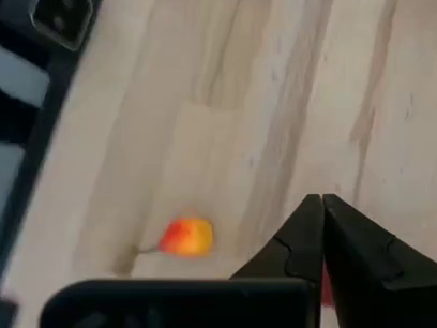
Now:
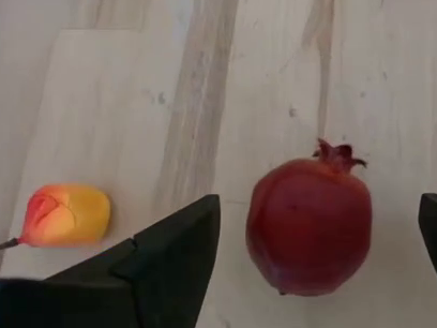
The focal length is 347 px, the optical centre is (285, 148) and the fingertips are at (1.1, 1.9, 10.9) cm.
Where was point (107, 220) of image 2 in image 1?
[211, 240]
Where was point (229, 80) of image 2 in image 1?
[298, 159]
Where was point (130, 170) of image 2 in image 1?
[224, 208]
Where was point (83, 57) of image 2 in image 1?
[198, 123]
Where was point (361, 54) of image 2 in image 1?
[387, 153]
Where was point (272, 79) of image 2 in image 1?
[327, 161]
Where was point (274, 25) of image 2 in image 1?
[332, 123]
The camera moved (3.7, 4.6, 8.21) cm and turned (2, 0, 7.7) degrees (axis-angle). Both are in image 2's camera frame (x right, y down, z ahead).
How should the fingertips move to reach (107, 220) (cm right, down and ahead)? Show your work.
In image 1: (211, 240)
Lens distortion: small
Without the rotation = (211, 240) rotated by (-2, 0, -7.7) degrees = (224, 262)
Parallax in x = 224 - 107 = 117 px
Pixels from centre = 224 - 285 = -61 px
Depth = (focal length * move right - pixels from centre * move ahead) / parallax = (347 * 3.7 - (-61) * 8.21) / 117 = (1283.9 - (-500.81)) / 117 = 1784.71 / 117 = 15.3 cm
Right of the camera = (x - centre x) * depth / focal length = (107 - 285) * 15.3 / 347 = -7.8 cm
Down from the camera = (y - centre y) * depth / focal length = (220 - 148) * 15.3 / 347 = 3.2 cm
From the fingertips = (right, down, depth) - fingertips = (-7.8, 3.2, 15.3) - (1.1, 1.9, 10.9) = (-8.9, 1.3, 4.4) cm
Is that point where the fingertips would close? no
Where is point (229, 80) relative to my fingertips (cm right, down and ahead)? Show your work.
In image 1: (298, 159)
Lens distortion: small
Without the rotation = (298, 159) rotated by (-2, 0, -7.7) degrees = (300, 169)
Parallax in y = 169 - 80 = 89 px
Pixels from centre = 169 - 148 = 21 px
Depth = (focal length * move down - pixels from centre * move ahead) / parallax = (347 * 4.6 - 21 * 8.21) / 89 = (1596.2 - 172.41) / 89 = 1423.79 / 89 = 16.0 cm
Right of the camera = (x - centre x) * depth / focal length = (229 - 285) * 16.0 / 347 = -2.6 cm
Down from the camera = (y - centre y) * depth / focal length = (80 - 148) * 16.0 / 347 = -3.1 cm
From the fingertips = (right, down, depth) - fingertips = (-2.6, -3.1, 16.0) - (1.1, 1.9, 10.9) = (-3.7, -5.0, 5.1) cm
Is that point where the fingertips would close? no
